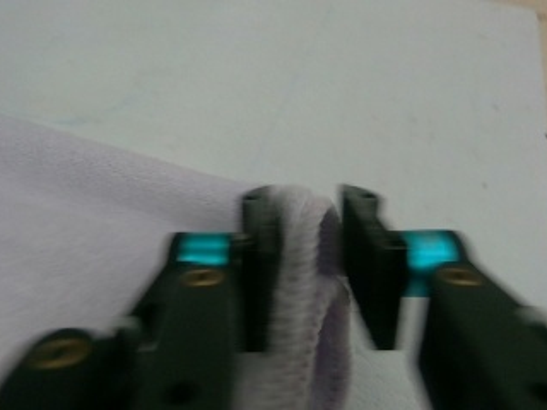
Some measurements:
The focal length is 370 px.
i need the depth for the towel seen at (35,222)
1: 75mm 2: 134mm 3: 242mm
2: 134mm

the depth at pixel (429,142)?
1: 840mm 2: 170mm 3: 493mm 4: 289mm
2: 170mm

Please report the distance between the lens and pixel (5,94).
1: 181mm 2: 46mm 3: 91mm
1: 181mm

